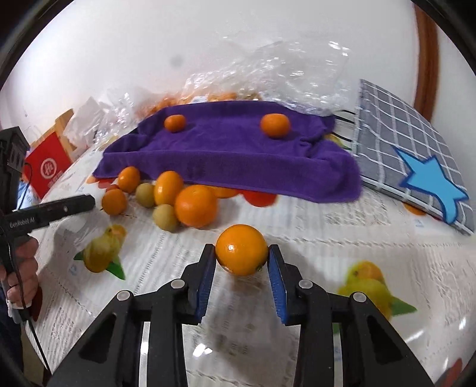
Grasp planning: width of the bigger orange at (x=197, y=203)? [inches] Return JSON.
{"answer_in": 1.5}
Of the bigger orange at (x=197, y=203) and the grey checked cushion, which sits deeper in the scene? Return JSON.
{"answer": "grey checked cushion"}
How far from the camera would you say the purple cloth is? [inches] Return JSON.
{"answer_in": 10.7}
